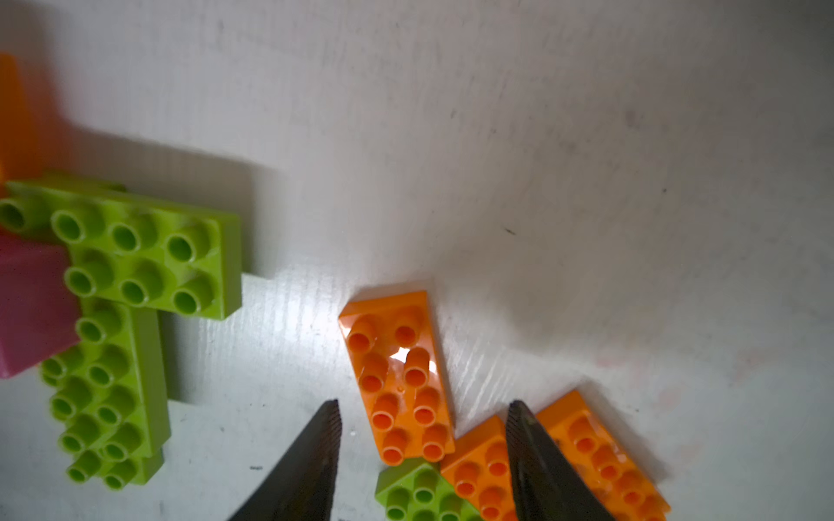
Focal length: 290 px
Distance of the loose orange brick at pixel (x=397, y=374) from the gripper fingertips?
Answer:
1.9 centimeters
